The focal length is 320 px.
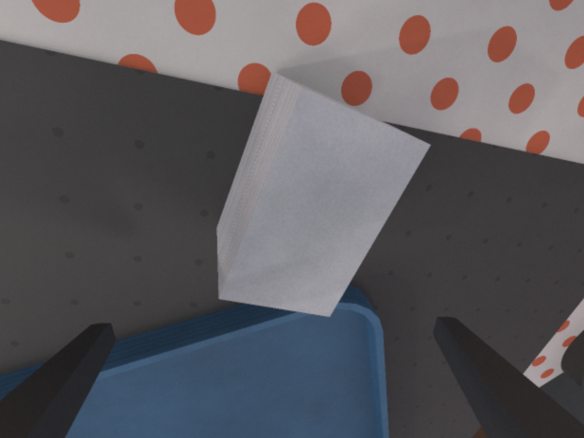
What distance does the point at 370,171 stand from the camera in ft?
0.303

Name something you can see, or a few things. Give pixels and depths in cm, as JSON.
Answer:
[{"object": "block", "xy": [308, 199], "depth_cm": 9.2}]

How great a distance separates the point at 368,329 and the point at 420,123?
118mm

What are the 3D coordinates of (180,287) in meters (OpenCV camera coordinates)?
(-0.053, 0.032, 0.153)

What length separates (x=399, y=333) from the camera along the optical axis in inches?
8.11

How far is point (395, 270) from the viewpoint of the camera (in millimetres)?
178

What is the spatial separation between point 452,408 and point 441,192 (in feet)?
0.702

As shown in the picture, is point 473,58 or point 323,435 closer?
point 473,58

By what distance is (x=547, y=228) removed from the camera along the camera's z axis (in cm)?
18.8

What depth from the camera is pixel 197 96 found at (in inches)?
4.53

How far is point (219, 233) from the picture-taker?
13.2cm

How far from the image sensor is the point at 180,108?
4.56 inches

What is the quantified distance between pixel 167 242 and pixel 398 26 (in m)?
0.126

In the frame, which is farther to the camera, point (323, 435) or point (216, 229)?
point (323, 435)

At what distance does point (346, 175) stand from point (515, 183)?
0.411ft

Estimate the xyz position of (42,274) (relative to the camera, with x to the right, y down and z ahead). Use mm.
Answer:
(-105, 23, 135)

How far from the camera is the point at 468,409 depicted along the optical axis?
27.8 centimetres

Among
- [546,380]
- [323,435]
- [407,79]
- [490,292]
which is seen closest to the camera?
[407,79]
